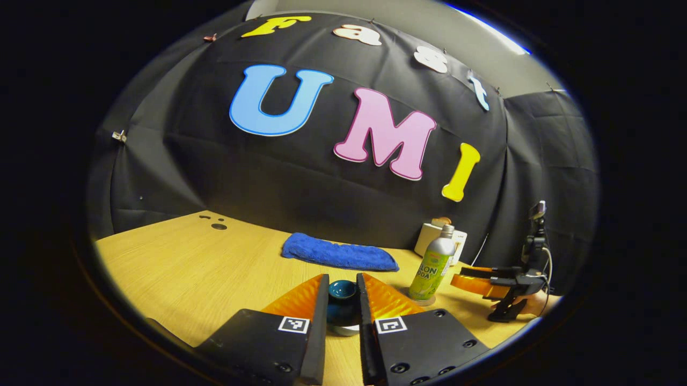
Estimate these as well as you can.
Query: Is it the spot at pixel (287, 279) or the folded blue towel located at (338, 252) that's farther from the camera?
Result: The folded blue towel located at (338, 252).
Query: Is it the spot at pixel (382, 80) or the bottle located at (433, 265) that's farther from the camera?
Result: The spot at pixel (382, 80).
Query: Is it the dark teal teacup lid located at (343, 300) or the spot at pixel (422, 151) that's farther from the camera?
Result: The spot at pixel (422, 151).
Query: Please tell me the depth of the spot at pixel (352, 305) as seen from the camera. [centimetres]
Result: 10.3 centimetres.
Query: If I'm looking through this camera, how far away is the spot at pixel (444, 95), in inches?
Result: 22.0 inches.
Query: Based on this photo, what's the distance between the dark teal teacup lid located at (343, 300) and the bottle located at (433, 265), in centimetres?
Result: 22.9 centimetres.
